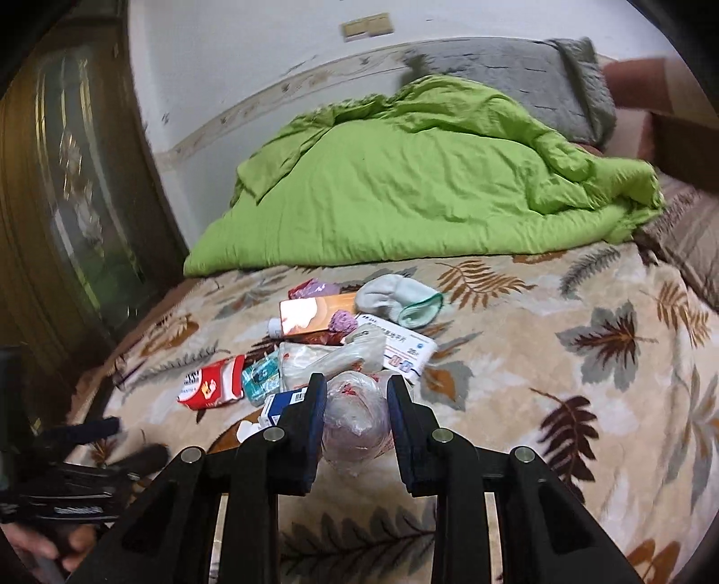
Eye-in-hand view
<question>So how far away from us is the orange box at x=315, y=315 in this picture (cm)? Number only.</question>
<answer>34.7</answer>
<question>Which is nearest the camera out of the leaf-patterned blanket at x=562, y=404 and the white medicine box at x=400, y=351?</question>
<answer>leaf-patterned blanket</answer>
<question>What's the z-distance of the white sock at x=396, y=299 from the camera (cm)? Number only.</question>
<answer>32.9</answer>
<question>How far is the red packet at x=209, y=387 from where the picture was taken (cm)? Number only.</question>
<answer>29.0</answer>
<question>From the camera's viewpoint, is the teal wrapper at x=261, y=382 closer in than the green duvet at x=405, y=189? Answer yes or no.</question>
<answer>yes</answer>
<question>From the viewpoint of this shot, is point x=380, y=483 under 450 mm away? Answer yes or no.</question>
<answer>yes</answer>
